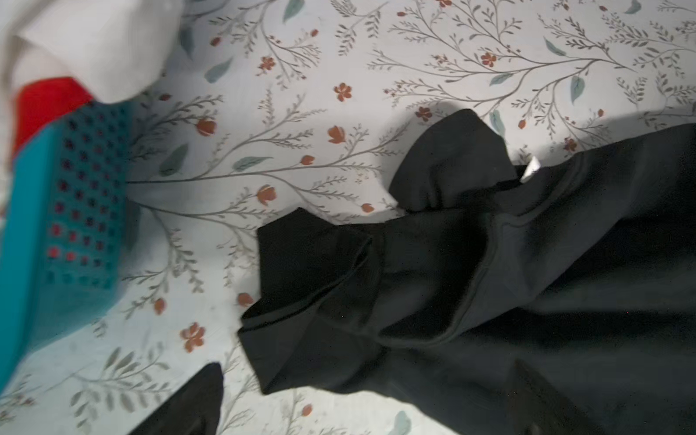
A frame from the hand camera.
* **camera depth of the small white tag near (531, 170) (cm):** 24
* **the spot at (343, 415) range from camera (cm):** 21
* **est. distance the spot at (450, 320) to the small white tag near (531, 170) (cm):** 14
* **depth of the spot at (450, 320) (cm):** 18
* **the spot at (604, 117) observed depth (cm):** 27
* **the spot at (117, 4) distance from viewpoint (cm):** 12
